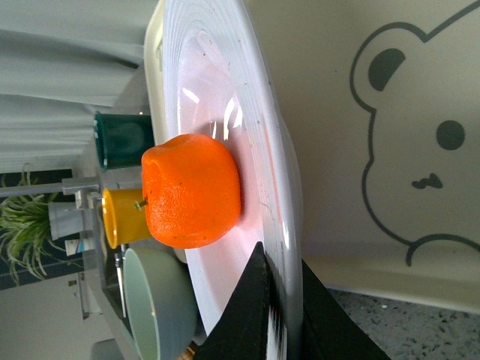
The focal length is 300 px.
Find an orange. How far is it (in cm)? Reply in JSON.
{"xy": [190, 180], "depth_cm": 15.4}
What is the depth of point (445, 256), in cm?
10.9
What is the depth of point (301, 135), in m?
0.166
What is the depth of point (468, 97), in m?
0.099
